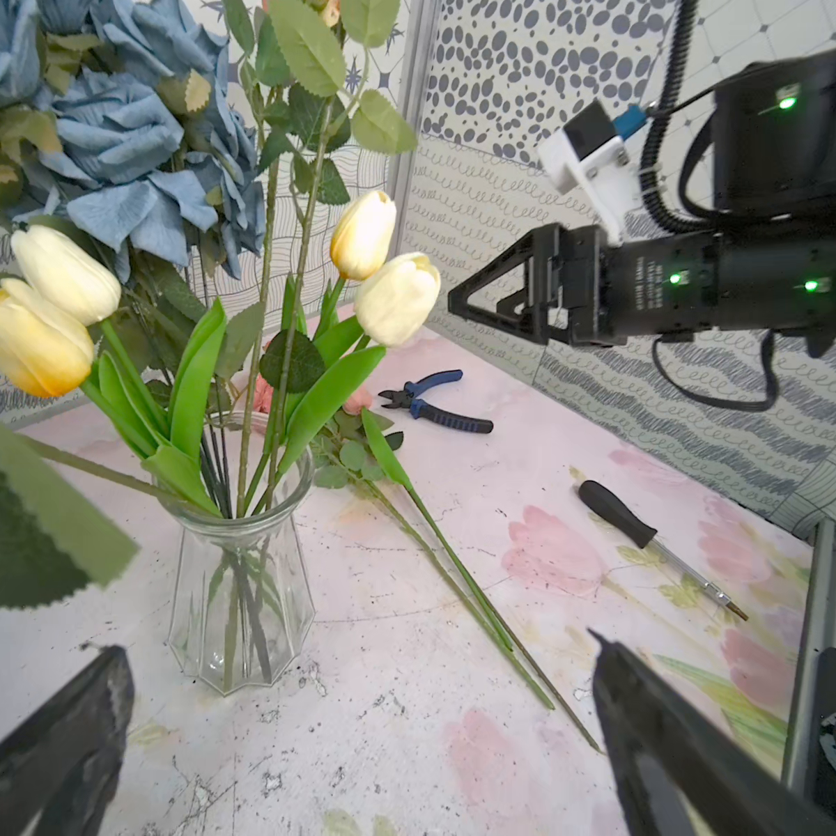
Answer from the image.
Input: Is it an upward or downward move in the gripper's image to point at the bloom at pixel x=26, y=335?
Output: Per the wrist feed, pointing the jaws at the bloom at pixel x=26, y=335 needs a move up.
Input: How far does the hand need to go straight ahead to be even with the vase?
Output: The forward distance from the fingertips along the tool axis to the vase is 156 millimeters.
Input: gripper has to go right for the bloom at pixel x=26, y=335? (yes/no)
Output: No
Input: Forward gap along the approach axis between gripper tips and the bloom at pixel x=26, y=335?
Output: For the fingertips to be even with the bloom at pixel x=26, y=335, the arm must advance 100 millimeters.
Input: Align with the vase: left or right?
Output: With the gripper as reference, the vase sits to the left.
